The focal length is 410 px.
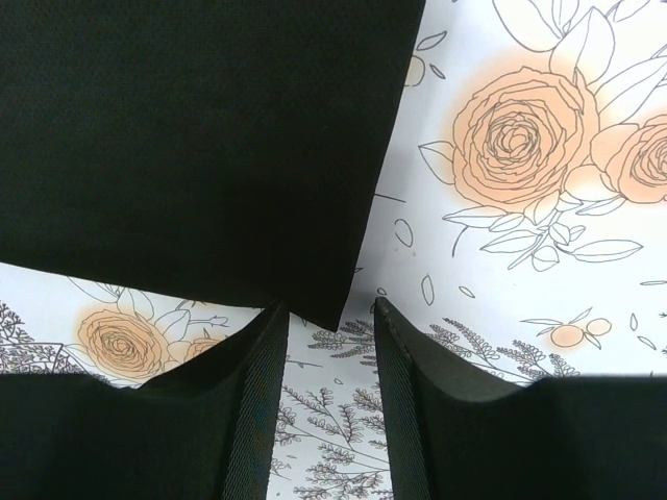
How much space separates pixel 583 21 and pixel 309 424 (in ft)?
0.585

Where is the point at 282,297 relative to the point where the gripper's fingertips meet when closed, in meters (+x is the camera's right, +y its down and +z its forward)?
(-0.017, -0.003, 0.001)

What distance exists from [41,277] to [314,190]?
4.68 inches

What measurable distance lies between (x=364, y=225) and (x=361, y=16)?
60mm

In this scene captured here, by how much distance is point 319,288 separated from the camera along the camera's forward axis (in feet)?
0.481

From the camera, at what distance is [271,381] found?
0.111 m

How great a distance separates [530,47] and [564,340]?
103 millimetres

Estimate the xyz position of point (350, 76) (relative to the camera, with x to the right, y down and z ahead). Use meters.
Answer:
(0.005, -0.048, 0.110)

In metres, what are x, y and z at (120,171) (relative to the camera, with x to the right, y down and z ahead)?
(-0.068, -0.027, 0.129)

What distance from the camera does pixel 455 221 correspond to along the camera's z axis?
0.132 m

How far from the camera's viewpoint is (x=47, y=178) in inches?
5.26

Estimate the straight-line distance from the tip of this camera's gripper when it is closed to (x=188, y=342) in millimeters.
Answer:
65

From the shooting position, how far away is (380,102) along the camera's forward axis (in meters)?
0.114

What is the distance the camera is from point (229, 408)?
6.9 centimetres

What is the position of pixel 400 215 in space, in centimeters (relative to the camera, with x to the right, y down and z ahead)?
(2.2, -1.3, 13.3)

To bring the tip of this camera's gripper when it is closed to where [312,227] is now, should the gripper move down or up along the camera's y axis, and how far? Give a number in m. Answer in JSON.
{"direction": "up", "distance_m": 0.028}

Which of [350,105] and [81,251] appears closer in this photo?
[350,105]

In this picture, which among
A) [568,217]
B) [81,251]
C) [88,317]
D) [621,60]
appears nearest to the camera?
[621,60]

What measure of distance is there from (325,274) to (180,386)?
0.078 meters

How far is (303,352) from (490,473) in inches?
4.85

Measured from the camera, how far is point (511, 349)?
0.155 m

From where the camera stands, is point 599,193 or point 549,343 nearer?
point 599,193

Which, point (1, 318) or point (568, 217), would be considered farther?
point (1, 318)

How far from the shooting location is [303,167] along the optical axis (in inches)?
4.86

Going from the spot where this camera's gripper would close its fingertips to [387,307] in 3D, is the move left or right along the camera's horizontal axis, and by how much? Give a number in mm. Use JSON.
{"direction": "right", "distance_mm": 19}

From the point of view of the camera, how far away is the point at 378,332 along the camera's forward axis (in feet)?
0.436

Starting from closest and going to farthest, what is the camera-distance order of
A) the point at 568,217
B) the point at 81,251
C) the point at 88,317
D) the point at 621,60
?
the point at 621,60
the point at 568,217
the point at 81,251
the point at 88,317
